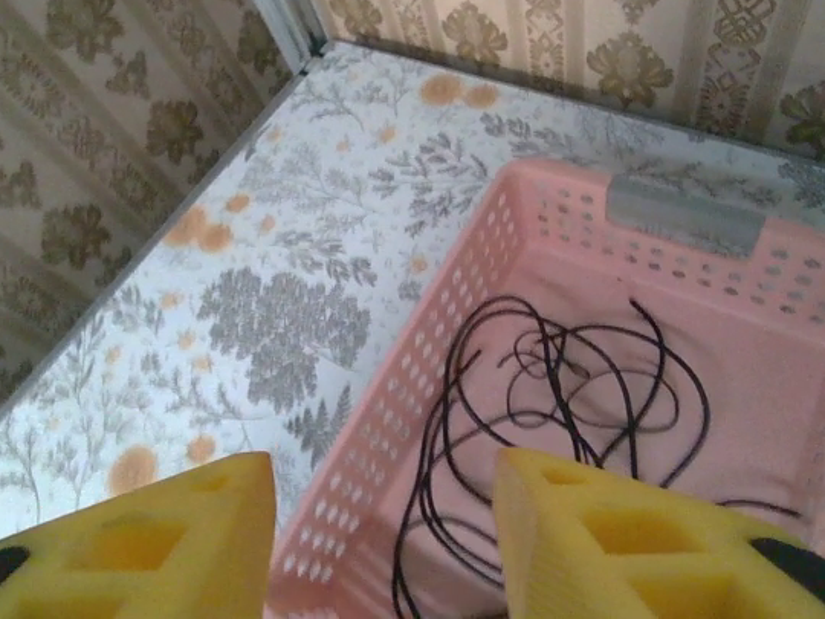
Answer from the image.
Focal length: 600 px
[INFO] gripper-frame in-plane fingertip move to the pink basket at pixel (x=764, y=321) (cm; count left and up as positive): [-23.0, -11.4]
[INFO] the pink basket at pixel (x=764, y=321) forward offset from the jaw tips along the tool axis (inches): 9.0
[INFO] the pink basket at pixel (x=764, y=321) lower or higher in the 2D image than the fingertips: higher
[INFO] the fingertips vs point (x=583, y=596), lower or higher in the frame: higher
